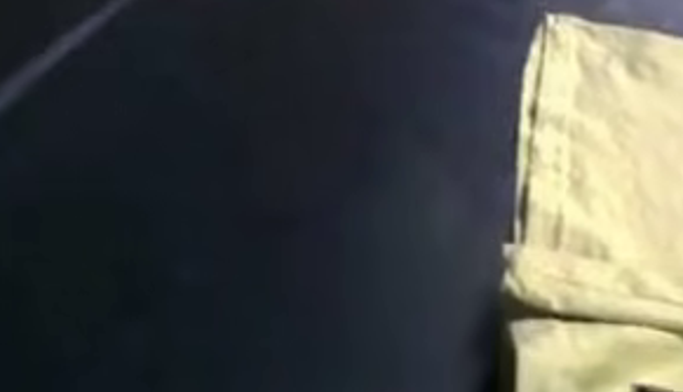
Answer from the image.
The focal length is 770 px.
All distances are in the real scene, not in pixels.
<question>Distance from point [3, 76] to point [454, 254]?</question>
<answer>About 28.6 cm apart.</answer>
<question>Tell me the distance between point [322, 205] and point [531, 217].</question>
<answer>roughly 9.3 cm</answer>
<question>point [674, 329] further from lens than point [592, 130]
True or false?</question>
<answer>false</answer>
<question>What's the depth to point [254, 50]?</question>
<answer>Close to 48.0 cm.</answer>
<question>How far away does point [3, 76] sit from the point where this was shot?</question>
<answer>The depth is 46.5 cm.</answer>
<question>How far does the camera sit from point [454, 254]?</question>
<answer>Point [454, 254] sits about 31.8 cm away.</answer>
<question>Estimate the true distance between point [674, 329] and point [254, 50].</question>
<answer>Estimated: 30.8 cm.</answer>
